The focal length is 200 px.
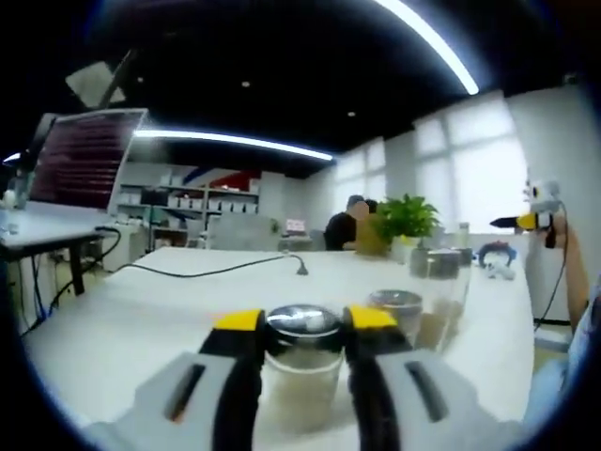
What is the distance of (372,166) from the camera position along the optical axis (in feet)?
11.368

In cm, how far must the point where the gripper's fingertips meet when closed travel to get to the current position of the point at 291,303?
25.2

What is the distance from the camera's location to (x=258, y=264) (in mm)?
719

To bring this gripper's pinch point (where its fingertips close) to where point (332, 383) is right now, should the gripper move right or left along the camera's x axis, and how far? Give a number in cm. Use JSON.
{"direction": "right", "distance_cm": 1.8}

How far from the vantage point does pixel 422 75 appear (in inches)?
66.73

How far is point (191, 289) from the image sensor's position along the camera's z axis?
0.345m

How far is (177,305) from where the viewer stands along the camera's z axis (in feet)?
0.835

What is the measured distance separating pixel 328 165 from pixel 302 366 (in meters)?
5.154

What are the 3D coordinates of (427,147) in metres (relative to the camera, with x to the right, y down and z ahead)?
(1.804, -1.124, 2.341)

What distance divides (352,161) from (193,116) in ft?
11.002

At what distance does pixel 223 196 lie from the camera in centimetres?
483.3

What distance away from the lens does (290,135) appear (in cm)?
386.3

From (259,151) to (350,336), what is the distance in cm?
524.4

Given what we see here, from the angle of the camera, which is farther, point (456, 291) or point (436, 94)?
point (436, 94)

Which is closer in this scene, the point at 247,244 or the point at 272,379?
the point at 272,379

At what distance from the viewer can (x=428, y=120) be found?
2267 millimetres

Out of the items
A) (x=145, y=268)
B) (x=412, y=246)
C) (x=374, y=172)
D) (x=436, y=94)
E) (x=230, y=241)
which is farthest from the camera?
(x=374, y=172)

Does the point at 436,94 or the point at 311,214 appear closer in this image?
the point at 436,94

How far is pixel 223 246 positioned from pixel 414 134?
120.68 inches

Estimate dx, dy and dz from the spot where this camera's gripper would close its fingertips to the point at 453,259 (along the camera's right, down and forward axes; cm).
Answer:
(14.1, -1.6, 2.0)

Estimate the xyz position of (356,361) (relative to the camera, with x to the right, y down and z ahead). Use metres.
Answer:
(0.020, 0.055, 0.062)

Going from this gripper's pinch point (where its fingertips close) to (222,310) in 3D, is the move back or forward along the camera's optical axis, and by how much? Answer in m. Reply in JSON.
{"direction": "forward", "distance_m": 0.153}

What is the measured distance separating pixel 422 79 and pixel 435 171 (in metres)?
1.338

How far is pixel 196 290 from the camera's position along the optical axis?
34.7 centimetres

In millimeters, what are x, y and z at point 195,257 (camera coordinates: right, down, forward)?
(-452, 143, 706)

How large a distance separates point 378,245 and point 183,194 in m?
4.985

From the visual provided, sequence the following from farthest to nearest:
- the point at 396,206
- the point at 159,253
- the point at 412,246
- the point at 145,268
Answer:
1. the point at 396,206
2. the point at 412,246
3. the point at 159,253
4. the point at 145,268
